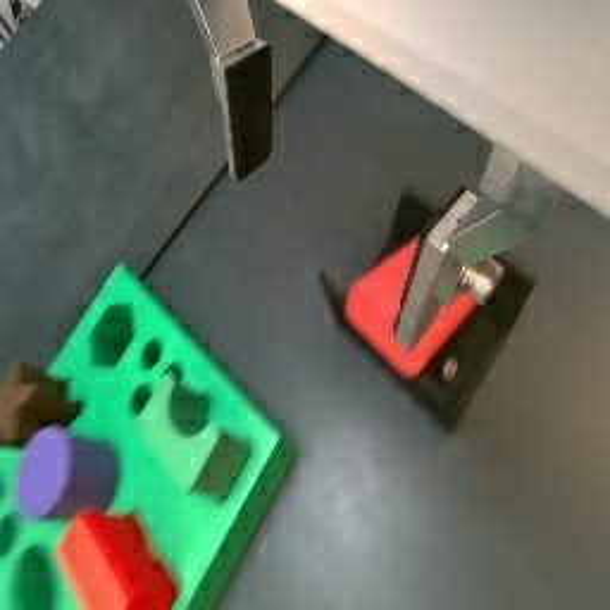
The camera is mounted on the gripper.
What's the z-distance of the spot at pixel (368, 65) from the camera, in cm?
43.7 cm
What is the distance between the camera and the spot at pixel (51, 487), in cm?
26.6 cm
From the camera, how far is the spot at pixel (25, 239), in cm?
38.6 cm
Tell me the distance between the spot at pixel (39, 396) and the spot at pixel (368, 65). (Unit: cm)
42.2 cm
In three-dimensional space, how far apart are the spot at pixel (106, 408) and the spot at pixel (51, 487), in cm?
7.5 cm
For this image, determine the depth of the spot at pixel (106, 408). (Unit: cm)
33.5 cm
Roughly how far is the spot at pixel (546, 296) from the spot at pixel (25, 239) in the actual scene, in cm?
49.9 cm
What is the distance between the camera and the spot at pixel (546, 296), in cm?
30.4 cm
